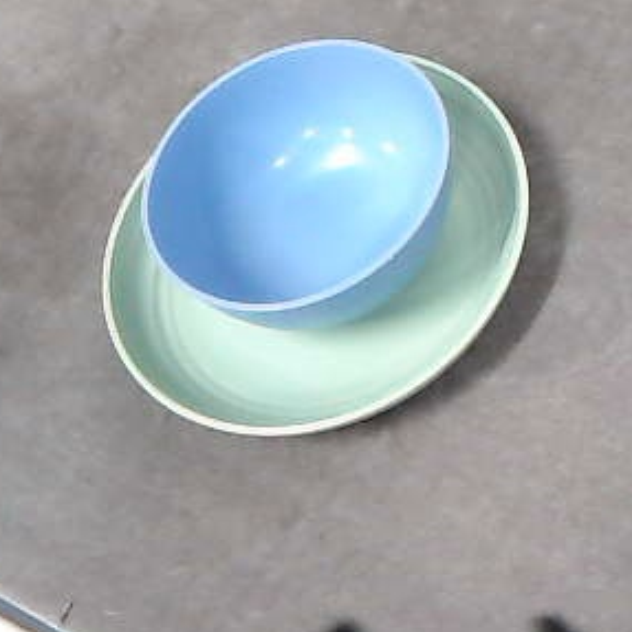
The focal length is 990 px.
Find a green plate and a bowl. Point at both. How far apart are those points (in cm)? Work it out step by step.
Green plate: pixel (241, 377), depth ≈ 44.3 cm
Bowl: pixel (296, 201), depth ≈ 46.2 cm
Gap in the image plane ≈ 8.6 cm
Depth gap = 46.2 − 44.3 = 1.9 cm
Straight-line distance = √(gap in the image plane² + depth gap²) = √(8.6² + 1.9²) = 8.8 cm
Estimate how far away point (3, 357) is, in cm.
48.7
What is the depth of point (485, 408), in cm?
40.9
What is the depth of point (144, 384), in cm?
42.7
